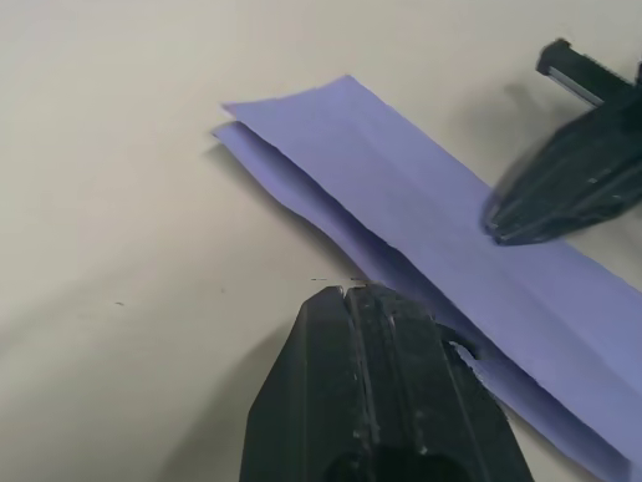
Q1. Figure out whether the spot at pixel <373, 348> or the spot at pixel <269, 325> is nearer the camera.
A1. Should be the spot at pixel <373, 348>.

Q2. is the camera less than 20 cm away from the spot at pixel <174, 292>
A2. Yes

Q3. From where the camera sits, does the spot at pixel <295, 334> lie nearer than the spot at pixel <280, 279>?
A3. Yes

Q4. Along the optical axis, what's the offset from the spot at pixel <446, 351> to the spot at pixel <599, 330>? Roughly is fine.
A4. It's 6 cm deeper.

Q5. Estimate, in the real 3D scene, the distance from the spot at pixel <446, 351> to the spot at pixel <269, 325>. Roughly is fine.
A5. roughly 5 cm

